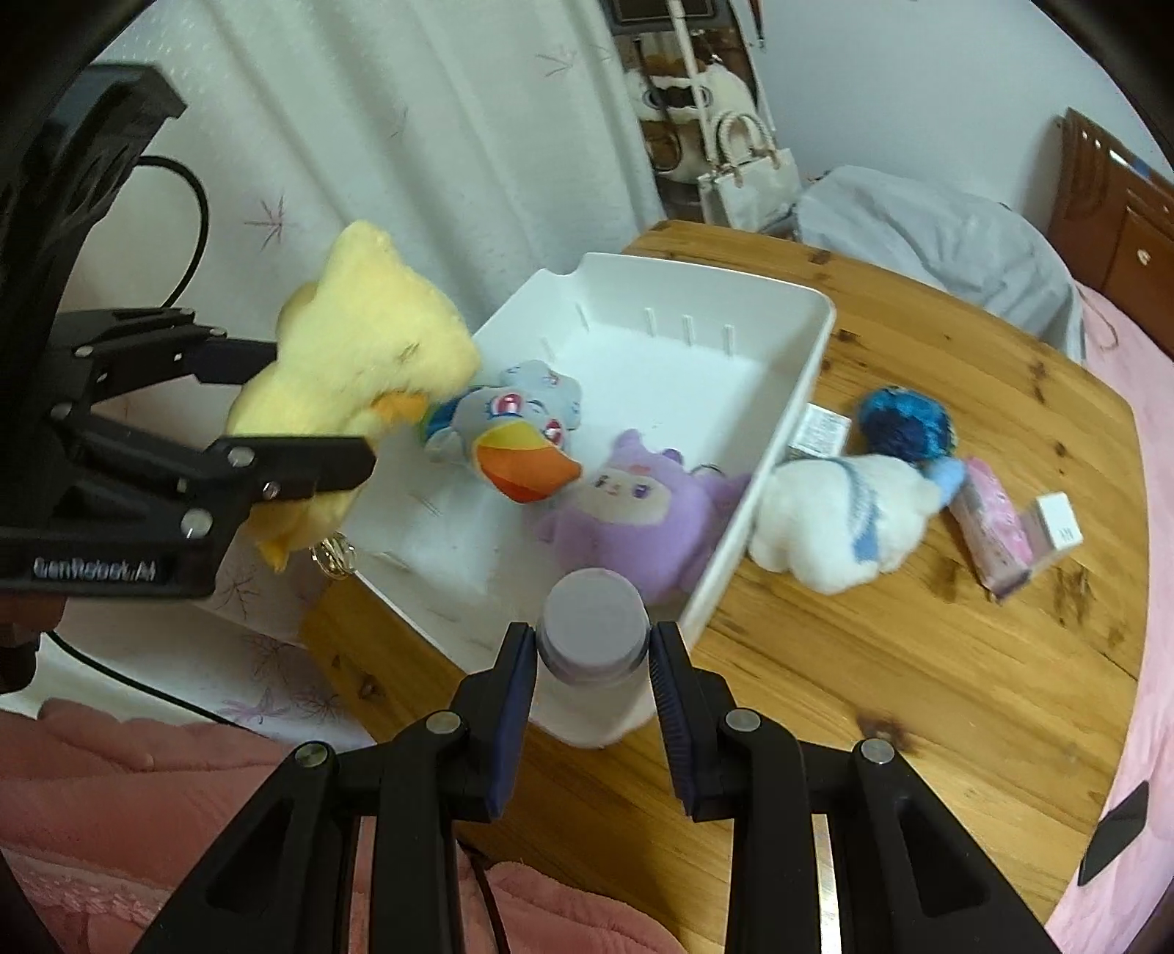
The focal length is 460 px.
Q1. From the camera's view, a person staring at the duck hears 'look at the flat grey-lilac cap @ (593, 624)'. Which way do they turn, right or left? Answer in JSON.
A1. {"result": "right"}

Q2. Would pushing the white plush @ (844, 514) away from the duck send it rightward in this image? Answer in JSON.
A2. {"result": "yes"}

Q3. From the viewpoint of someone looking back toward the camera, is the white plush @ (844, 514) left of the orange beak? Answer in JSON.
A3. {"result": "yes"}

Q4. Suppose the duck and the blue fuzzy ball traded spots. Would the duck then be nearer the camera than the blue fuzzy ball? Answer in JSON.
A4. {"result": "no"}

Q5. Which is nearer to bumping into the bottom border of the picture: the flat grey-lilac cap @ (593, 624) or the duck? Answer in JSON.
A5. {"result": "the flat grey-lilac cap"}

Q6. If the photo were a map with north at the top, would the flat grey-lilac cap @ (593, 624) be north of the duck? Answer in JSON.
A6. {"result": "no"}

